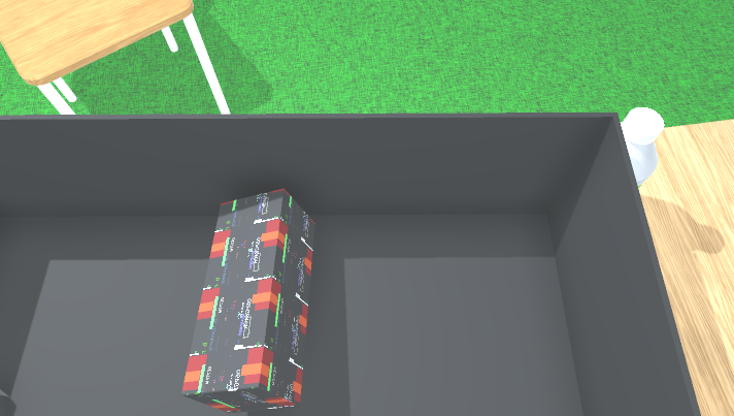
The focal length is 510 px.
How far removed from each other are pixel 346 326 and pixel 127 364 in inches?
8.21

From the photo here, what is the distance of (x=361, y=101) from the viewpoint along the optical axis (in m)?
1.738

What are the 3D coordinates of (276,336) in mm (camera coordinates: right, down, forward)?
(-72, 102, 407)

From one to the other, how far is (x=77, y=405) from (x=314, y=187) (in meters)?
0.293

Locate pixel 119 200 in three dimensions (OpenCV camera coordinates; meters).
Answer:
(-0.251, -0.007, 0.521)

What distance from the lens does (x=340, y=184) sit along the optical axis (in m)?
0.494

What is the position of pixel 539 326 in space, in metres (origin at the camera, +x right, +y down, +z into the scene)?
(0.168, 0.115, 0.494)

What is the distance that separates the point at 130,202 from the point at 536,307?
1.388ft

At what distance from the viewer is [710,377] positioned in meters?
0.474

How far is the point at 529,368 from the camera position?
47.6 centimetres

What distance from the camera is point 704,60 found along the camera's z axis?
5.977ft

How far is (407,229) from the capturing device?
543mm

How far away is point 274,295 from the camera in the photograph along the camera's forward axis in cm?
41.6

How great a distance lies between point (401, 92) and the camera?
1756 millimetres

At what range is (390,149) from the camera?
1.451ft

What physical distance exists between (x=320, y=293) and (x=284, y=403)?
127mm

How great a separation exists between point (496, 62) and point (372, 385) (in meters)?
1.576

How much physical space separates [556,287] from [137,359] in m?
0.413
